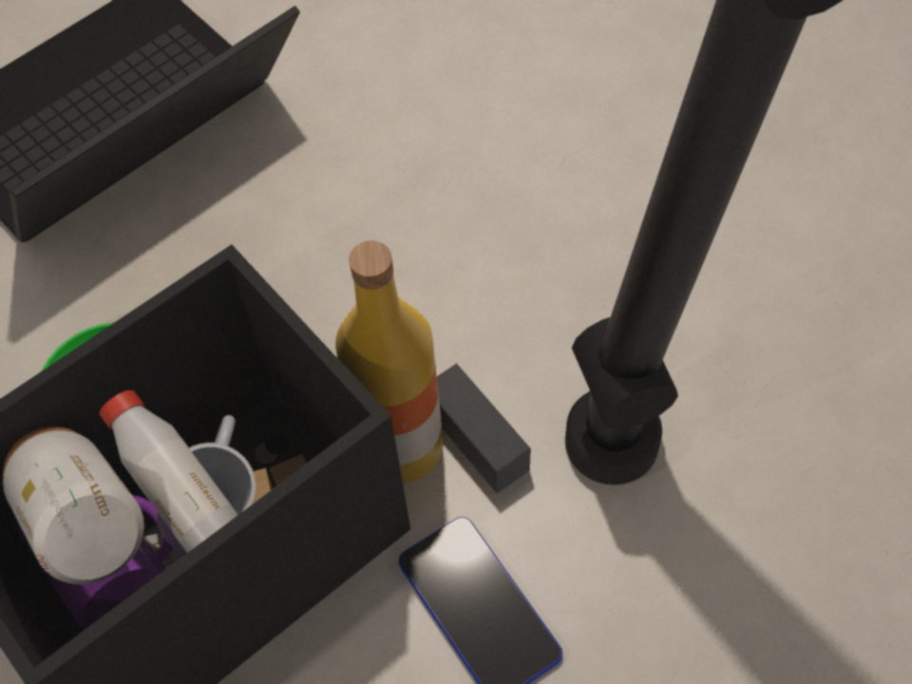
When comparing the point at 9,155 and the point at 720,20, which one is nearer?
the point at 720,20

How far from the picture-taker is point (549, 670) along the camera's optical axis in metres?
1.012

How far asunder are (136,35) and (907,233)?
2.773 ft

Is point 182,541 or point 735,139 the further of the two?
point 182,541

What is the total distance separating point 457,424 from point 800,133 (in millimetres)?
504

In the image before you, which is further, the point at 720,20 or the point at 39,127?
the point at 39,127

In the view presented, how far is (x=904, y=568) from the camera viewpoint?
3.428 feet

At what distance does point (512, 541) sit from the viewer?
3.506 ft

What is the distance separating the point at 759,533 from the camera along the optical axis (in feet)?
3.494

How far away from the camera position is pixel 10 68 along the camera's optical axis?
1.348 meters

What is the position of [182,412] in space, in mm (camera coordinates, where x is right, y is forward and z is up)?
(-236, 1068, -61)

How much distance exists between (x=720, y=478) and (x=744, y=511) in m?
0.036

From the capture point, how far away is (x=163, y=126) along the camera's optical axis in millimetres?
1201

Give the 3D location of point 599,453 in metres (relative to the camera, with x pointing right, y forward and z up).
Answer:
(0.125, 1.069, -0.097)

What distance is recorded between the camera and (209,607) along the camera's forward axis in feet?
2.953

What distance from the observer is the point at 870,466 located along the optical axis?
1093 millimetres

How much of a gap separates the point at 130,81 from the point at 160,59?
0.137 feet
